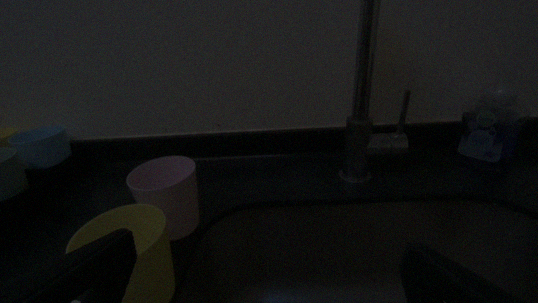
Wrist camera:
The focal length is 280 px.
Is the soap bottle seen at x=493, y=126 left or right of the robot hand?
Right
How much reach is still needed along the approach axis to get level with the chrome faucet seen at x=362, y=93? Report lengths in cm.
About 29.0 centimeters
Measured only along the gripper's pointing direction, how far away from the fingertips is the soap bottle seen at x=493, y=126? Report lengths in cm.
About 26.9 centimeters
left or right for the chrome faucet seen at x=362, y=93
Right
